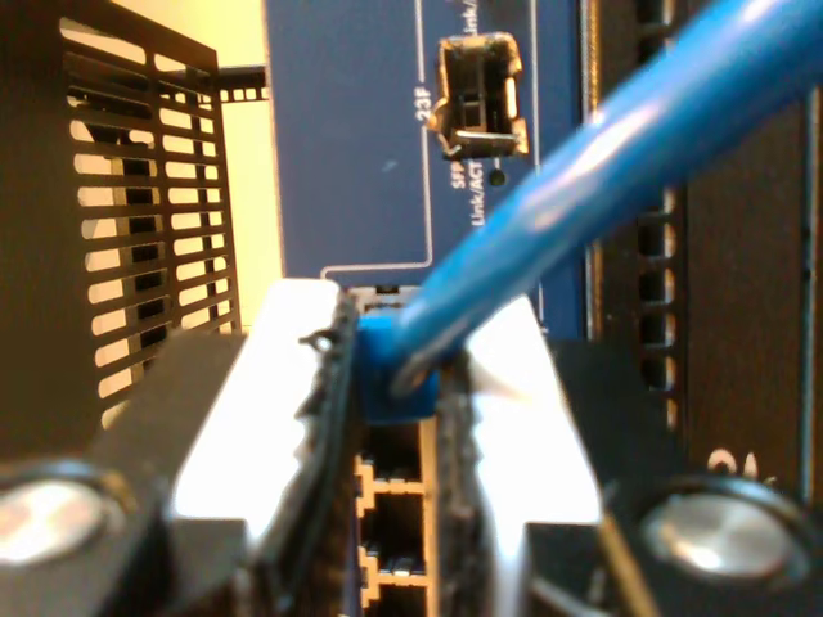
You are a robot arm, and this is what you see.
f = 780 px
<question>What distance separates the small metal-framed port at (476, 121) from the camera, in mm? Roughly is fine. Answer in a sentence.</question>
<answer>I'd estimate 109 millimetres.</answer>
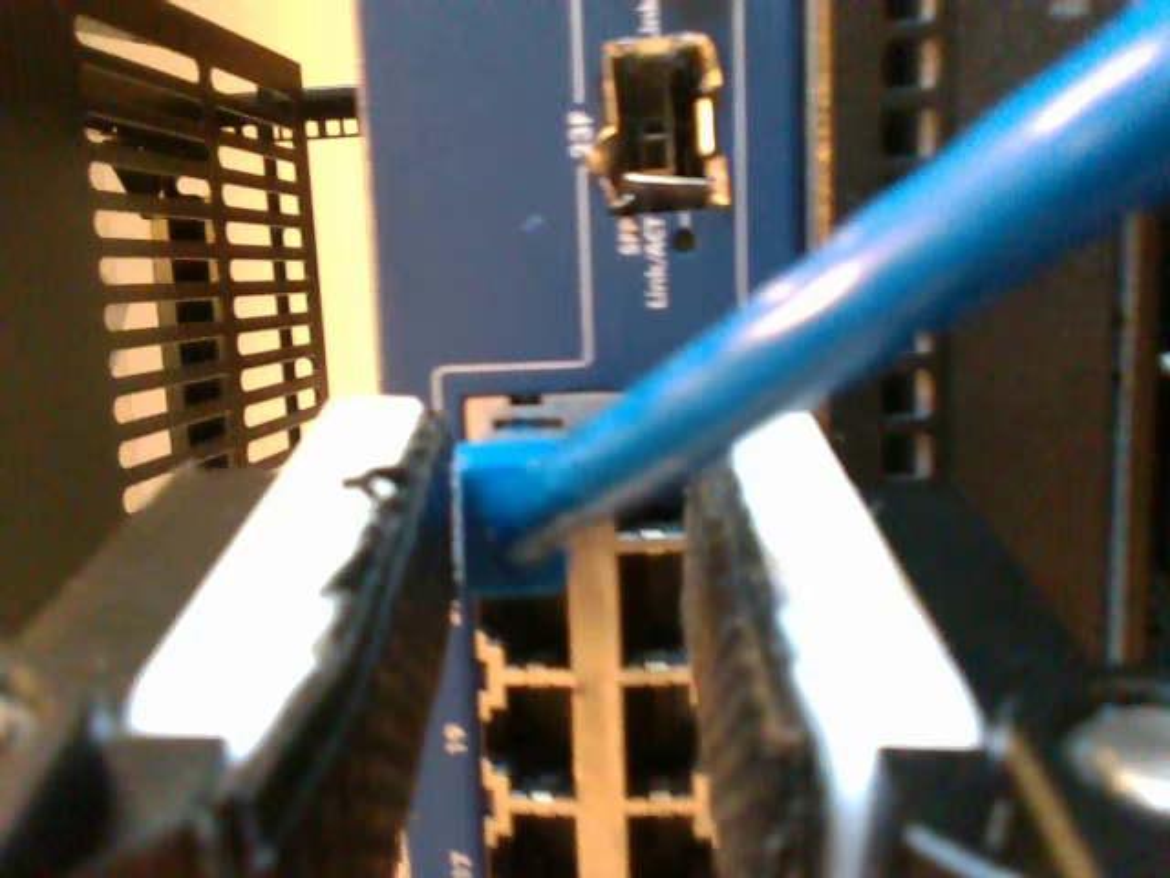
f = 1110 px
<question>What distance separates the small metal-framed port at (655, 160) from the camera, in mm? Roughly is fine. Answer in a sentence.</question>
<answer>I'd estimate 110 millimetres.</answer>
